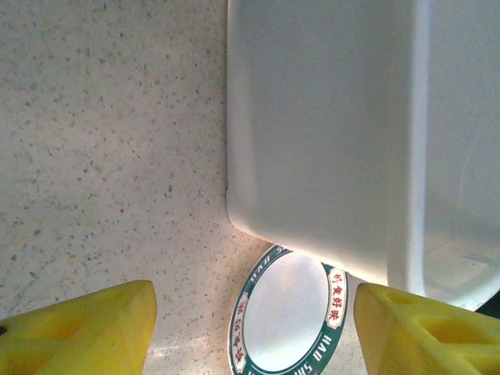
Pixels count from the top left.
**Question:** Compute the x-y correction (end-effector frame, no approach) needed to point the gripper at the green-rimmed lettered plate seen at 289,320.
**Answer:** Just 4.0 centimetres right and 21.5 centimetres down.

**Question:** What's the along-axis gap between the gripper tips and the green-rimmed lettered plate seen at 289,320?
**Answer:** Around 16.8 centimetres forward.

